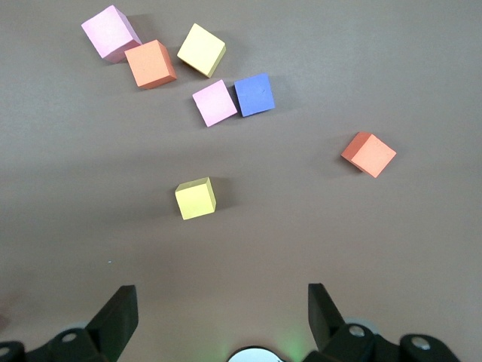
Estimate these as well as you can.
Q: Suppose you trimmed away the right half of the picture. Would most of the orange block at (367, 152) remain?
A: no
Q: If the robot finishes with the orange block at (367, 152) and moves on to the light pink block at (213, 99), is its sideways motion in the image to the right or left?
A: left
Q: If you slide a card upward over the picture from the bottom, which of the orange block at (367, 152) or the yellow block at (201, 50) disappears sooner?
A: the orange block
